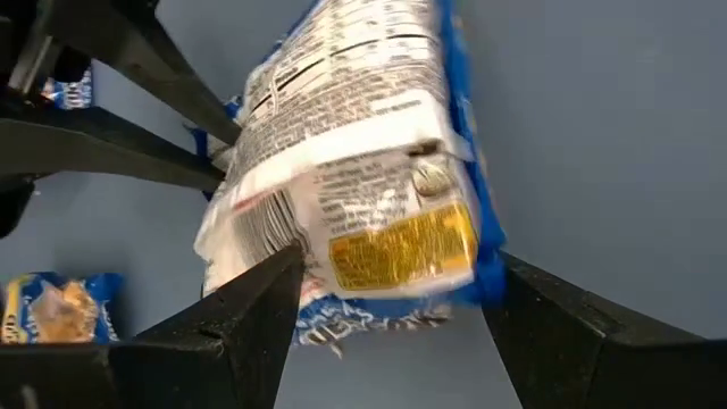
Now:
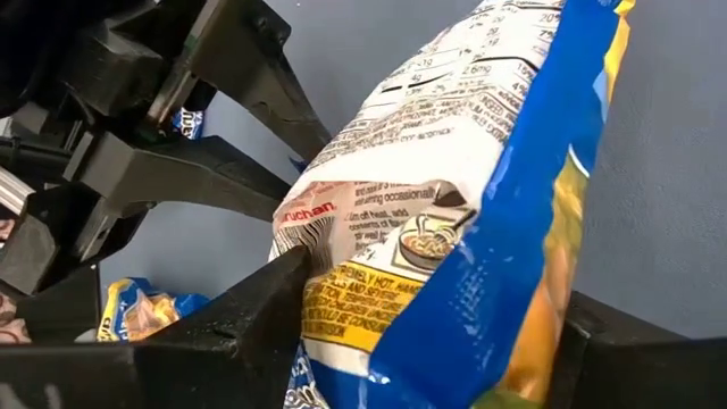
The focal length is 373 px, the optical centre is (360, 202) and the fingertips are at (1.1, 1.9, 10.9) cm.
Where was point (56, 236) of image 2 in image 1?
out of view
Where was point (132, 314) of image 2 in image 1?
[39, 305]
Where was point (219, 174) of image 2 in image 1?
[104, 140]
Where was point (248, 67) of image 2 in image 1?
[115, 30]
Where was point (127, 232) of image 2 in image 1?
[11, 218]
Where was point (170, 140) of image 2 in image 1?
[40, 110]
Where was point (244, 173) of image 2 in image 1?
[132, 139]
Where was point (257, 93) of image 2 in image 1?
[129, 56]
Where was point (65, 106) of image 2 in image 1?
out of view
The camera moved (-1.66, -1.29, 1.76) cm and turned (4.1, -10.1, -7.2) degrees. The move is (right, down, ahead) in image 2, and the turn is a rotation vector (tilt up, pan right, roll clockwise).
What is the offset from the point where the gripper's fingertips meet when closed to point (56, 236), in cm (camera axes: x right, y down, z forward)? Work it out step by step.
In image 1: out of view, so can't triangulate
Depth ≈ 13.6 cm
Right of the camera = (x - centre x) · depth / focal length = (56 - 360) · 13.6 / 373 = -11.1 cm
Down from the camera = (y - centre y) · depth / focal length = (236 - 202) · 13.6 / 373 = 1.2 cm
From the fingertips = (right, down, depth) - fingertips = (-11.1, 1.2, 13.6) - (1.1, 1.9, 10.9) = (-12.2, -0.7, 2.7) cm
Between the fingers? no
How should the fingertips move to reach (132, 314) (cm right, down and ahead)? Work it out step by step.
In image 1: (39, 305)
Lens distortion: small
Without the rotation = (39, 305) rotated by (-4.1, 10.1, 7.2) degrees = (125, 286)
Shift in y = 286 - 314 = -28 px
Pixels from centre = 286 - 202 = 84 px
Depth = (focal length · move down - pixels from centre · move ahead) / shift = (373 · (-1.29) - 84 · 1.76) / (-28) = (-481.17 - 147.84) / (-28) = -629.01 / (-28) = 22.5 cm
Right of the camera ≈ -13.9 cm
Down from the camera ≈ 6.8 cm
From the fingertips = (right, down, depth) - fingertips = (-13.9, 6.8, 22.5) - (1.1, 1.9, 10.9) = (-15.0, 4.9, 11.6) cm
Between the fingers? no
